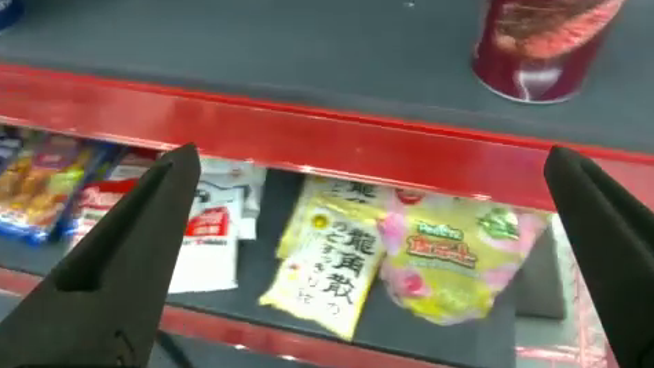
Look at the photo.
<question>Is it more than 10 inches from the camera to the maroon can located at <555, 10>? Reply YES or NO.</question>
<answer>NO</answer>
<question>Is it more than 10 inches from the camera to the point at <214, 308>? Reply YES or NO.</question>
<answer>YES</answer>
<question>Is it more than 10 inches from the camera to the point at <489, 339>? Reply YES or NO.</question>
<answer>YES</answer>
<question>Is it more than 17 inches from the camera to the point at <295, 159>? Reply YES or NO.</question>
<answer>NO</answer>
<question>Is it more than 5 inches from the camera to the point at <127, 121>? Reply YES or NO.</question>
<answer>YES</answer>
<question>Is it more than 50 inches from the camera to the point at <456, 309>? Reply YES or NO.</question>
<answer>NO</answer>
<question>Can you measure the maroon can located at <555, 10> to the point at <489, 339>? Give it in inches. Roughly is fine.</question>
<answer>About 19 inches.</answer>
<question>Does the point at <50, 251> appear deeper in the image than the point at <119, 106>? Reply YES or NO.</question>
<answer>YES</answer>
